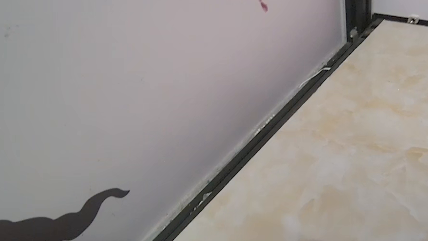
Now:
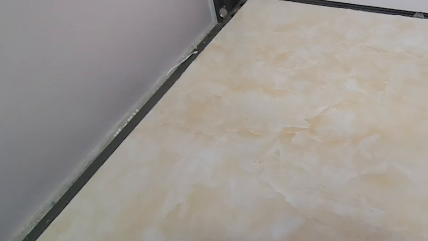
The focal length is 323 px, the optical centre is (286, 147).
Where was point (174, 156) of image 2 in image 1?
[310, 158]
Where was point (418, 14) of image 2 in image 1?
out of view
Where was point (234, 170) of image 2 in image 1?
[362, 179]
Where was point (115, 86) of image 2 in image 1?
[261, 93]
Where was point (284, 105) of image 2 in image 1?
[412, 126]
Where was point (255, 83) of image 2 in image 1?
[385, 102]
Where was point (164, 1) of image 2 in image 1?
[307, 23]
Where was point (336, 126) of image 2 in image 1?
out of view
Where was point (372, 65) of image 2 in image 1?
out of view
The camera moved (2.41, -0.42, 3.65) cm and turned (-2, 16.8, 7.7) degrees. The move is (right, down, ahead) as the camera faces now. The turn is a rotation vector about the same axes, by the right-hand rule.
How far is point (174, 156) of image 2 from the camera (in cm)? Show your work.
Match in image 1: (310, 158)
Lens distortion: small
Without the rotation = (310, 158) rotated by (2, -16.8, -7.7) degrees = (215, 150)
Shift in x = 215 - 174 = 41 px
Pixels from centre = 215 - 286 = -71 px
Depth = (focal length * move right - pixels from centre * move ahead) / shift = (323 * 2.41 - (-71) * 3.65) / 41 = (778.43 - (-259.15)) / 41 = 1037.58 / 41 = 25.3 cm
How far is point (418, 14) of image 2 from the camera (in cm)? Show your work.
Match in image 1: out of view, so can't triangulate
Depth by eye ≈ 40.2 cm
